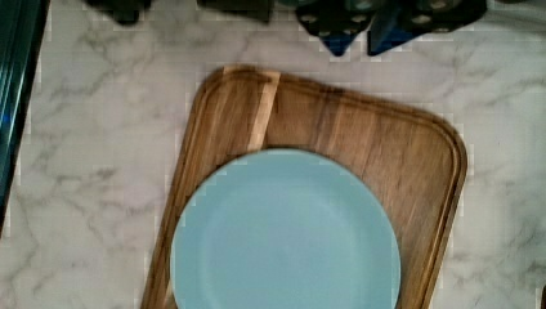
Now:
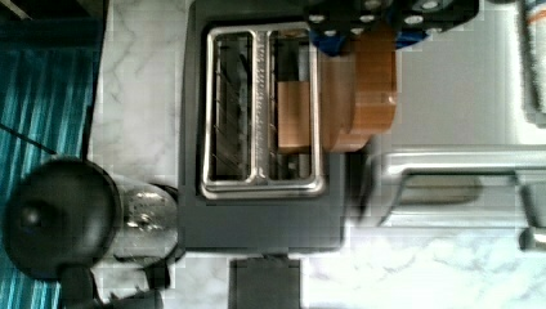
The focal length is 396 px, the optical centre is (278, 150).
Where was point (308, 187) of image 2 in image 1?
out of view
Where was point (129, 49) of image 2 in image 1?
out of view
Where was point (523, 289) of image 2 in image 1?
[488, 97]
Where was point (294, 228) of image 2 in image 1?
out of view
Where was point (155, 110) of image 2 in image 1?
out of view
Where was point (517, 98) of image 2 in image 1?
out of view
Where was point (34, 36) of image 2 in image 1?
out of view
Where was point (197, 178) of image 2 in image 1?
out of view
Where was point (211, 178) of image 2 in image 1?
out of view
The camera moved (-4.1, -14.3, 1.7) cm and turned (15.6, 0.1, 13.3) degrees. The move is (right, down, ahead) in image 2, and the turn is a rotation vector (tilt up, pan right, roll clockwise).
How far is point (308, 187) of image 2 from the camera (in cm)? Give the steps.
Match in image 1: out of view, so can't triangulate
Depth: about 30.5 cm
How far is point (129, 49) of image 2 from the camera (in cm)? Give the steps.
Match in image 1: out of view, so can't triangulate
Depth: about 55.4 cm
